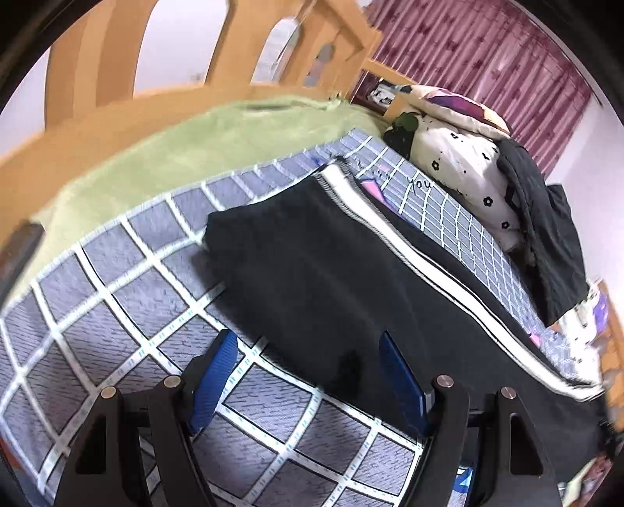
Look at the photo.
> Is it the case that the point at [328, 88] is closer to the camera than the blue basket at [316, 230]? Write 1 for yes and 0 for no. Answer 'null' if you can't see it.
null
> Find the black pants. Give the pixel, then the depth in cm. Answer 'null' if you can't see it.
[319, 273], 15.9 centimetres
